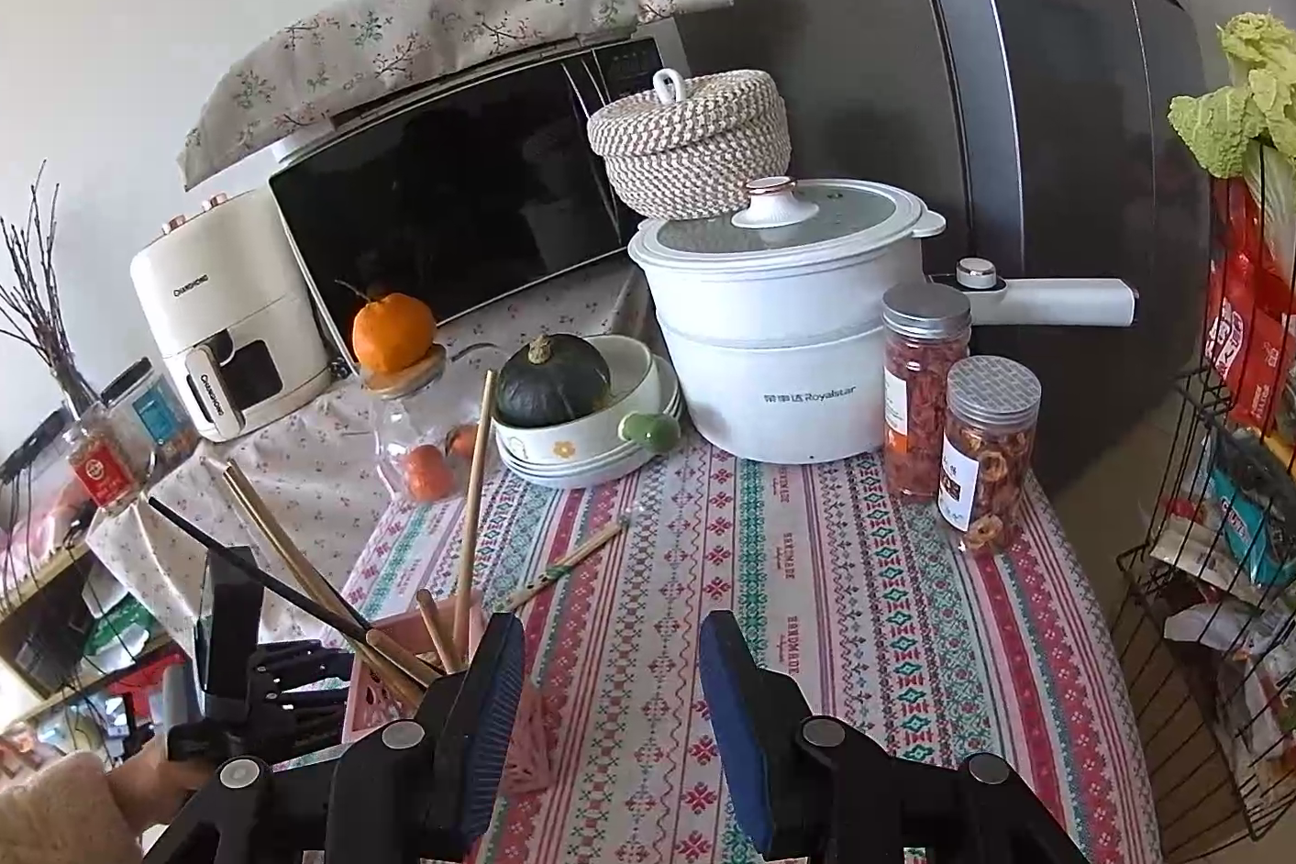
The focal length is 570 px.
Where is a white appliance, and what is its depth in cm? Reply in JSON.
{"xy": [221, 287], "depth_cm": 52.3}
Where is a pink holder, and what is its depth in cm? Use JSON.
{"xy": [369, 705], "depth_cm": 25.7}
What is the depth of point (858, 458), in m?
0.42
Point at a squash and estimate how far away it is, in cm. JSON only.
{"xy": [557, 379], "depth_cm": 45.5}
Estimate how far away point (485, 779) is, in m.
0.08
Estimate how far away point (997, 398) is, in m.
0.25
